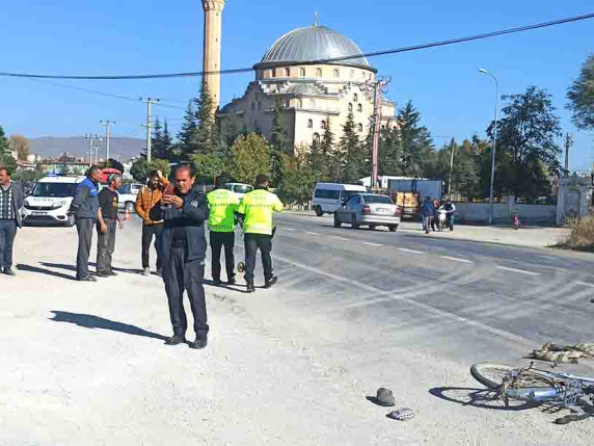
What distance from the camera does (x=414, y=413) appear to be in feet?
20.7

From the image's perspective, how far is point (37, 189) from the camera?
3012cm

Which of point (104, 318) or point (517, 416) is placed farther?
point (104, 318)

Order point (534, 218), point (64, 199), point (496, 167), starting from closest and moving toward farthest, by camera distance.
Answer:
1. point (64, 199)
2. point (534, 218)
3. point (496, 167)

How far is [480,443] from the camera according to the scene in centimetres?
559

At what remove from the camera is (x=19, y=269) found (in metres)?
15.2

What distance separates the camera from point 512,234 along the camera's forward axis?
43.9 metres

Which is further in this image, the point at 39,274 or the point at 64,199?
the point at 64,199

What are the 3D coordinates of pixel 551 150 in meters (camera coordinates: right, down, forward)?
(24.84, -7.08, 78.90)

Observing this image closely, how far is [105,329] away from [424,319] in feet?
13.9

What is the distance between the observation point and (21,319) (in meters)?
9.90

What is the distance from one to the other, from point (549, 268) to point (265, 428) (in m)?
14.0

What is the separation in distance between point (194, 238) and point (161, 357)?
1233 millimetres

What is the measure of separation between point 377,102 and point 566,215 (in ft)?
64.3

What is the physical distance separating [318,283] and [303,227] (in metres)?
21.8

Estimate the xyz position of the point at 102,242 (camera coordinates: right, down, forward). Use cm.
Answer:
(-345, 35, 1440)

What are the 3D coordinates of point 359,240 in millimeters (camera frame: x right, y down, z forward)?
(2050, 576, 26445)

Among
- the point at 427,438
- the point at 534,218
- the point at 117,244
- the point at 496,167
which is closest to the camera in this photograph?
the point at 427,438

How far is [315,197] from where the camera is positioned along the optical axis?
60.5 m

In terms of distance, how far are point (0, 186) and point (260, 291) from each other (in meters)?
4.79

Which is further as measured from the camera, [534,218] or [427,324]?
[534,218]

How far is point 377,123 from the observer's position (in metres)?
64.3

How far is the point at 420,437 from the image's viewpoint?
571 centimetres
